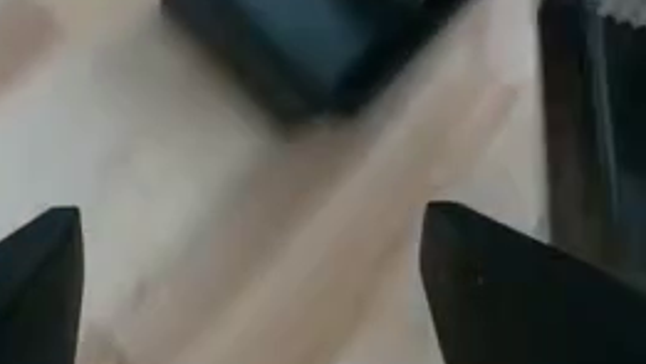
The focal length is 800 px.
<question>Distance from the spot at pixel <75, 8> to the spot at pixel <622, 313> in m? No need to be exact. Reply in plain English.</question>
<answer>The actual distance between the spot at pixel <622, 313> and the spot at pixel <75, 8> is close to 0.31m.</answer>
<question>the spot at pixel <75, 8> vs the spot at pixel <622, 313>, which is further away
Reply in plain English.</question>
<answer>Between the spot at pixel <75, 8> and the spot at pixel <622, 313>, the object deeper in the scene is the spot at pixel <75, 8>.</answer>
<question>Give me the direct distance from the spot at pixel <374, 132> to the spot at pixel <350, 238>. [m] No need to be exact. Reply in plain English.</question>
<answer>A straight line from the spot at pixel <374, 132> to the spot at pixel <350, 238> would be 0.06m long.</answer>
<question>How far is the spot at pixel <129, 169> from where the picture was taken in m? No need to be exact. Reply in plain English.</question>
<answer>The z-distance from the camera to the spot at pixel <129, 169> is 0.33m.</answer>
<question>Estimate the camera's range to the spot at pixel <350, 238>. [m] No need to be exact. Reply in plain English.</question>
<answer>The spot at pixel <350, 238> sits 0.37m from the camera.</answer>
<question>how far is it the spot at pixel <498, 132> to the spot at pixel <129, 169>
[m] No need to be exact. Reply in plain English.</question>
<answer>The spot at pixel <129, 169> lies at a distance from the spot at pixel <498, 132> of about 0.21m.</answer>
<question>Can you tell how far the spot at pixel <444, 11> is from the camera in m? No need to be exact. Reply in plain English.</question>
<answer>The spot at pixel <444, 11> lies at roughly 0.38m from the camera.</answer>
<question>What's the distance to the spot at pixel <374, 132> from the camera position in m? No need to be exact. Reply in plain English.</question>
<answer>Measured from the camera, the spot at pixel <374, 132> is 0.40m away.</answer>
